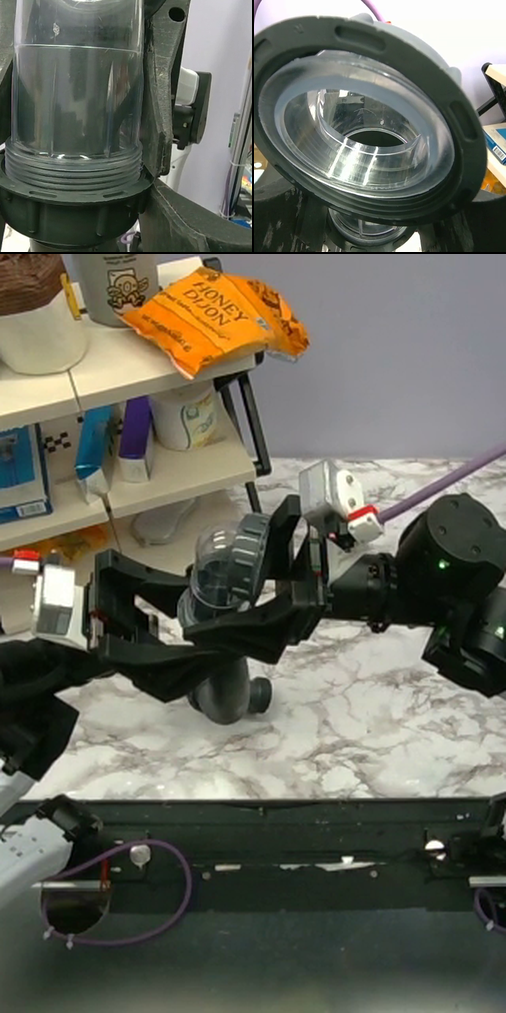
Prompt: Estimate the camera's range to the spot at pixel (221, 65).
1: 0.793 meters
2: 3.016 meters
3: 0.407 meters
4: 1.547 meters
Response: 1

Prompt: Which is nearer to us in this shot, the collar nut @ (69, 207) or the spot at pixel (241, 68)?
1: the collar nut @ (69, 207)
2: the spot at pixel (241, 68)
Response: 1

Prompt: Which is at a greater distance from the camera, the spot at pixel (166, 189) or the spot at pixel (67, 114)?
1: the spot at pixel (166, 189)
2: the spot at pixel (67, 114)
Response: 1

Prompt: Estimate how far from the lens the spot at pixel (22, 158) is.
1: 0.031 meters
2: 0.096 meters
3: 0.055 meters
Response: 2

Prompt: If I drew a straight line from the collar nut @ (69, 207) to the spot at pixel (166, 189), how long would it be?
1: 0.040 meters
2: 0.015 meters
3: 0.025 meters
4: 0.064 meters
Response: 1

